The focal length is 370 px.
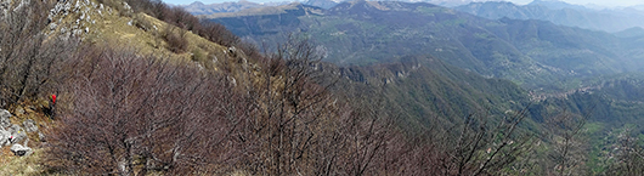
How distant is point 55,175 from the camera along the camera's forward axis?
13.2m

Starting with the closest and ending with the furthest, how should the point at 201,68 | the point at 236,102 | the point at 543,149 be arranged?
1. the point at 543,149
2. the point at 236,102
3. the point at 201,68

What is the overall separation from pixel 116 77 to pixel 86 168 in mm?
4933

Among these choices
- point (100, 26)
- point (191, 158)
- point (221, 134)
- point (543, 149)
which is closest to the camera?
point (543, 149)

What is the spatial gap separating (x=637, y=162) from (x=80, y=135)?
102 feet

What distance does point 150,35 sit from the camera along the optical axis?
158 ft

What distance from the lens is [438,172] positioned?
48.8ft

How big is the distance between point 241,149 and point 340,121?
12.7ft

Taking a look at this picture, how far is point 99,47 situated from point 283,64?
26865mm

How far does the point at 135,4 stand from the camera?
213 ft

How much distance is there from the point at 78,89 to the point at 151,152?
6785 mm

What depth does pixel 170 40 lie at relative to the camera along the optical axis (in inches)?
1862

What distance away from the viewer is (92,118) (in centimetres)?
1229

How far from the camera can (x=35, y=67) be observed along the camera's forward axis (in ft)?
62.2

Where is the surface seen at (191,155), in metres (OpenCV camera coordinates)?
(-4.22, 2.26, 13.04)

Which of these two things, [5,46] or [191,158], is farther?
[5,46]

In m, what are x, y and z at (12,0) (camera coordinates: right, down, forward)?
(-45.08, -13.00, 60.46)

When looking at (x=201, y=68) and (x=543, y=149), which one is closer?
(x=543, y=149)

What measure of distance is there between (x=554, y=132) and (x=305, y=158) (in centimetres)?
977

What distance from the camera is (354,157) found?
13.8 m

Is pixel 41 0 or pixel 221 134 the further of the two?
pixel 41 0

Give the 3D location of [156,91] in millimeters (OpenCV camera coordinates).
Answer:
(-6388, 134, 15557)

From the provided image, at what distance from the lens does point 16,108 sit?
58.5ft
